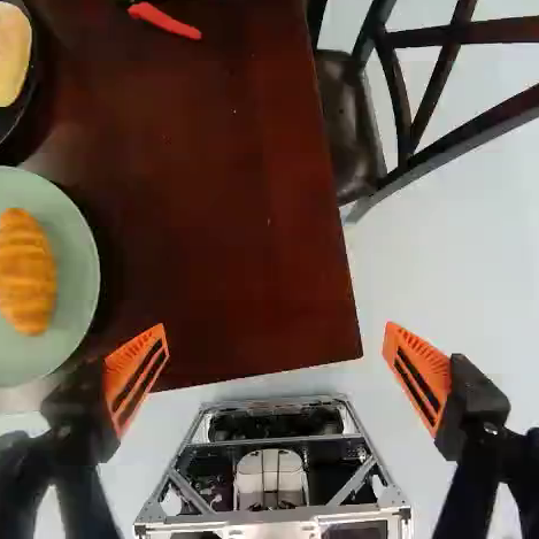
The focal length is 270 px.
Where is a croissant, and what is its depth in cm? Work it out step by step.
Pixel: (18, 268)
Opposite edges: (18, 209), (18, 331)
Apparent size = 331 - 209 = 122 px
Real size ~ 13.3 cm
Distance = focal length * real size / apparent size = 270 * 13.3 / 122 = 29.4 cm
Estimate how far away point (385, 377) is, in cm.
103.7
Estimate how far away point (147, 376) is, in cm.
15.5
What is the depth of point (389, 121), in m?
1.003
